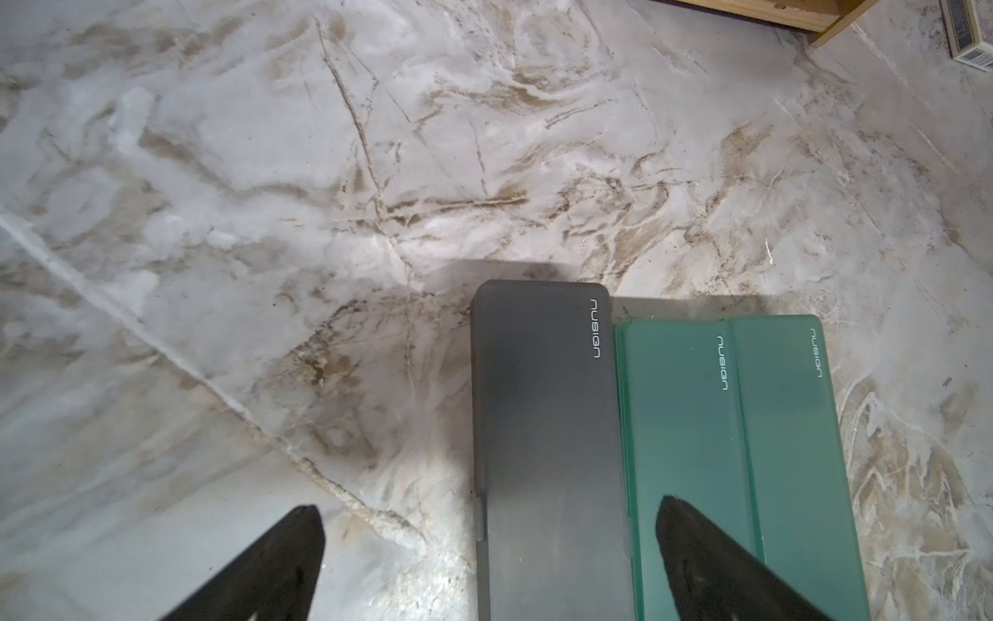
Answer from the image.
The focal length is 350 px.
fingertip-to-matte black case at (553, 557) distance - 7.4 centimeters
